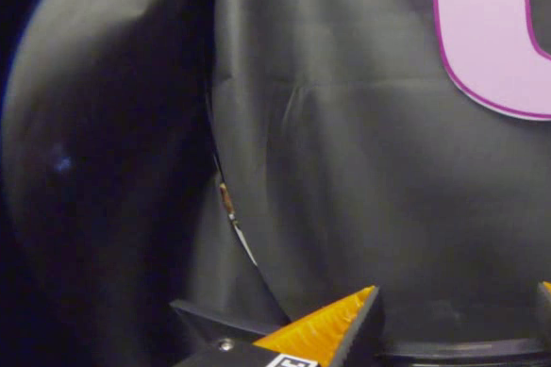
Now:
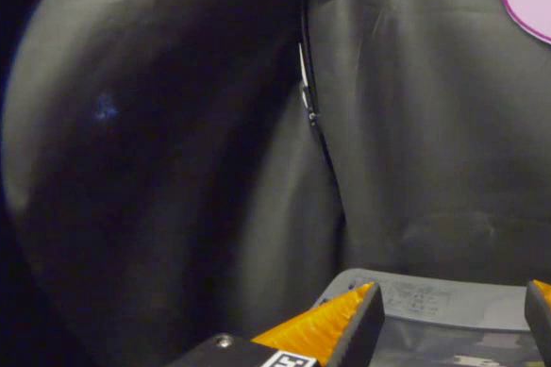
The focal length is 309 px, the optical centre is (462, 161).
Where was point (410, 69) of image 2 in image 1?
[336, 156]
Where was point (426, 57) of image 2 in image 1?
[353, 140]
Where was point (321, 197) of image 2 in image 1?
[261, 307]
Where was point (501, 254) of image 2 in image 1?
[471, 339]
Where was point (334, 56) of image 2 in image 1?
[241, 150]
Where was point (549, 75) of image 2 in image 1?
[505, 151]
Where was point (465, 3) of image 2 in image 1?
[395, 67]
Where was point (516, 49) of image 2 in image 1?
[462, 123]
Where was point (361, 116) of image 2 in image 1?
[284, 221]
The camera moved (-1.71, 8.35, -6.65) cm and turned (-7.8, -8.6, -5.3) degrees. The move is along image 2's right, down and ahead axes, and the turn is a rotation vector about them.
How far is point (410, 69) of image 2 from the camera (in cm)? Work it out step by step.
Same point in image 1: (336, 156)
Lens distortion: too large to triangulate
Estimated depth ~ 40.8 cm
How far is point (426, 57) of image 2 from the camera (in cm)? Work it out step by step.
Same point in image 1: (353, 140)
Lens distortion: too large to triangulate
Estimated depth ~ 40.2 cm
